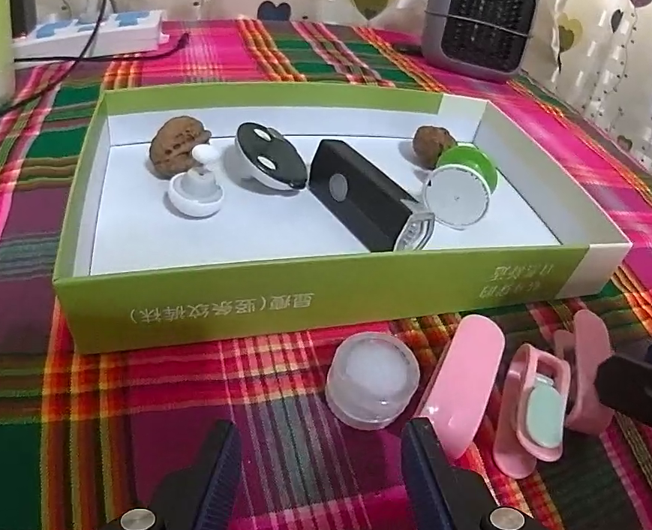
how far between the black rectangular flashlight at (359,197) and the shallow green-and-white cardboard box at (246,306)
78 millimetres.

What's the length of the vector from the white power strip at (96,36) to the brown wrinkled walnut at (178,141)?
249 millimetres.

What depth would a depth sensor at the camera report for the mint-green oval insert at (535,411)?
128 millimetres.

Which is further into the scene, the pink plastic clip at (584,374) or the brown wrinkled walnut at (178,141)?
The brown wrinkled walnut.

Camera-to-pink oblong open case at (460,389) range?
131 millimetres.

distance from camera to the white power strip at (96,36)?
346 millimetres.

